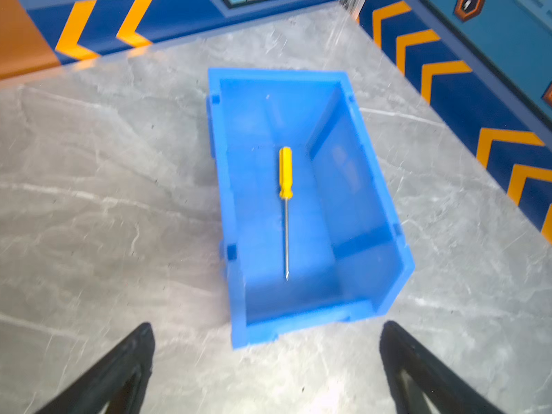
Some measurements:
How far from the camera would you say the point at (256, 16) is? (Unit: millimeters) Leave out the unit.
456
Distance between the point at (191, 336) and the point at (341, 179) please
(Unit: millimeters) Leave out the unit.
230
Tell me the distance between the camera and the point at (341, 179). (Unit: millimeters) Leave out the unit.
272
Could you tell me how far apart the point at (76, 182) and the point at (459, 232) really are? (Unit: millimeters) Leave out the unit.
527
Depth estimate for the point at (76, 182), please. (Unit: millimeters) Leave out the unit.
271
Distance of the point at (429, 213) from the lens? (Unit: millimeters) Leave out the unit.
359
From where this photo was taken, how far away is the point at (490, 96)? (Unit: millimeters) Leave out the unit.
425
